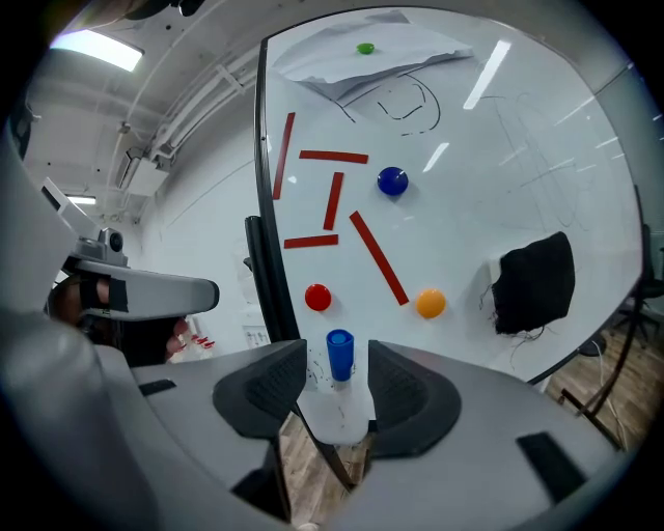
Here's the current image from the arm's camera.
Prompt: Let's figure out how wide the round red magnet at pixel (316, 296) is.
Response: 2.9 cm

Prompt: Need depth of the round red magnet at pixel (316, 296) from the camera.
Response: 16.3 cm

